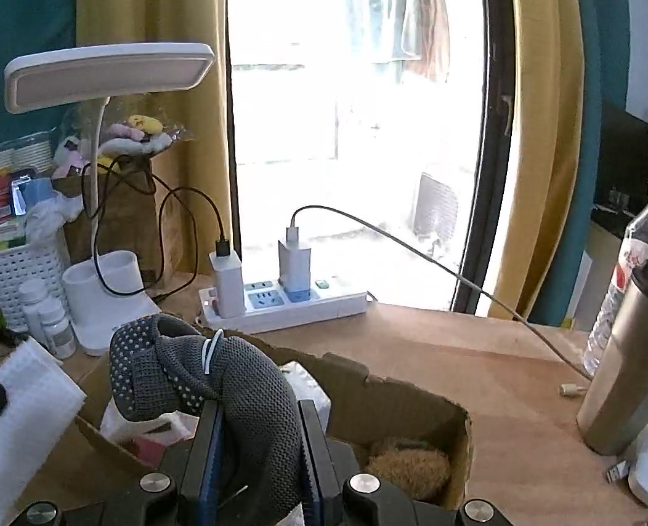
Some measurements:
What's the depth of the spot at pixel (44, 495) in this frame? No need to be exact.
0.19 meters

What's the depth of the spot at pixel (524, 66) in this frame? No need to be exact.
0.71 meters

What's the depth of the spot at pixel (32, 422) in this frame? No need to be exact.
0.13 meters

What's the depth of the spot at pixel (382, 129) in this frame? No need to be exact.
1.70 meters

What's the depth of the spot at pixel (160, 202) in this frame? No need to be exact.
0.45 meters

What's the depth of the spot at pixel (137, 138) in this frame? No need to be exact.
0.44 meters

